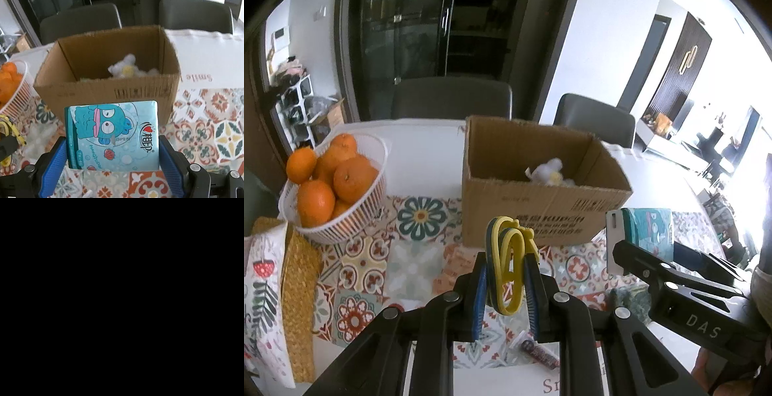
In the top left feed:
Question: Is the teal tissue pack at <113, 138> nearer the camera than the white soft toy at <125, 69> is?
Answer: Yep.

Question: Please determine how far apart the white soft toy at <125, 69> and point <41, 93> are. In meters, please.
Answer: Measured in 3D, the distance from the white soft toy at <125, 69> to point <41, 93> is 0.170 m.

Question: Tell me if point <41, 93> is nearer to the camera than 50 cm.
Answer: Yep.

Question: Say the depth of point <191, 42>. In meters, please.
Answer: The estimated depth of point <191, 42> from the camera is 0.463 m.

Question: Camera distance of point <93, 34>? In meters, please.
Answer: Point <93, 34> appears at a camera distance of 0.288 m.

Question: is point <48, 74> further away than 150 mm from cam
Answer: Yep.

